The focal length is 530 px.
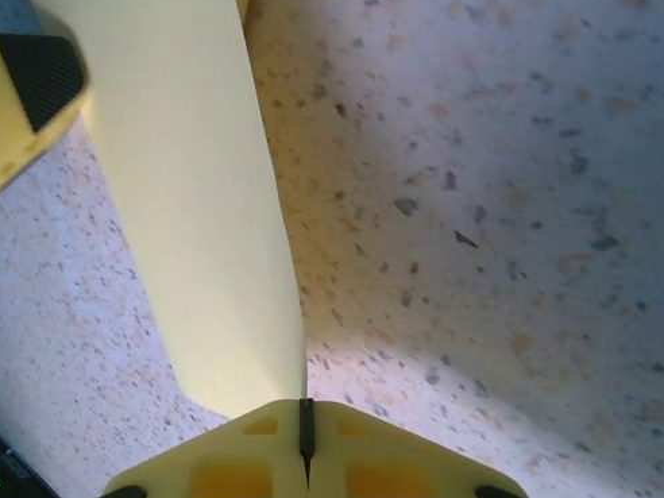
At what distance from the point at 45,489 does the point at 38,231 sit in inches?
9.91

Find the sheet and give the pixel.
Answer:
(185, 163)

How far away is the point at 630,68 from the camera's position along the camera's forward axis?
0.219 feet

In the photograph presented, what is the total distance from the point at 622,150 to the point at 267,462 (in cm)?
6.2

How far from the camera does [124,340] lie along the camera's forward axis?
0.192m

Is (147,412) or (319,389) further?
(147,412)

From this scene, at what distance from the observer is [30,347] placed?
0.902 ft

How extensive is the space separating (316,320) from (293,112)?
46 millimetres

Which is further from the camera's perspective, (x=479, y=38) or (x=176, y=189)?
(x=176, y=189)

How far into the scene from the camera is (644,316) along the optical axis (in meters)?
0.076

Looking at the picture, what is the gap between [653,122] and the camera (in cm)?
6.7

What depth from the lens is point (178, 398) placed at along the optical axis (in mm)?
179

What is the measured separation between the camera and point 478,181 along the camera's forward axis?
3.32 inches

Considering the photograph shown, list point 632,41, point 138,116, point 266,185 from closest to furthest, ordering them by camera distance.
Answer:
point 632,41
point 266,185
point 138,116

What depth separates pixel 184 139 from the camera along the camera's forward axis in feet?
0.410

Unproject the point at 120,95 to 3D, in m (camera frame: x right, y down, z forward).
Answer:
(-0.056, -0.041, 0.136)

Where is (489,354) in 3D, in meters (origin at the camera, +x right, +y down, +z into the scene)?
(0.027, 0.018, 0.094)

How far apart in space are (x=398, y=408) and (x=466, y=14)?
7.7 cm
